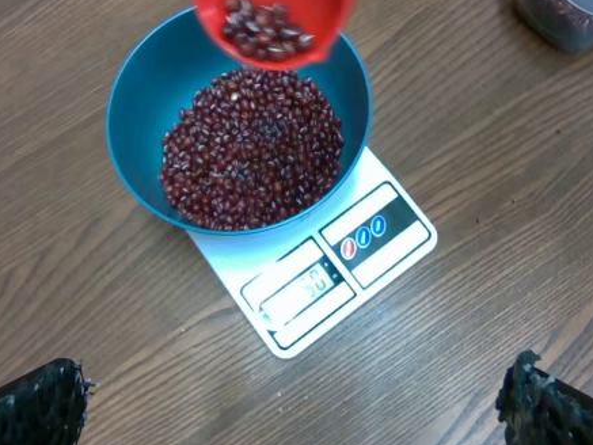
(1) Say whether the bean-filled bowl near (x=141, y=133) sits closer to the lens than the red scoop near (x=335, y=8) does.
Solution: Nope
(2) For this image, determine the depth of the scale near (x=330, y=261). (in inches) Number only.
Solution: 13.0
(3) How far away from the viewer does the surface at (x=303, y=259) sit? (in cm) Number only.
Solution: 33.0
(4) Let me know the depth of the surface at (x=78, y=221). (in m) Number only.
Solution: 0.374
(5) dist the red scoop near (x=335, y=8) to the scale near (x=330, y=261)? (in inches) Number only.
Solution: 7.8
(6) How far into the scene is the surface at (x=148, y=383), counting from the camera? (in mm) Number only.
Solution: 330
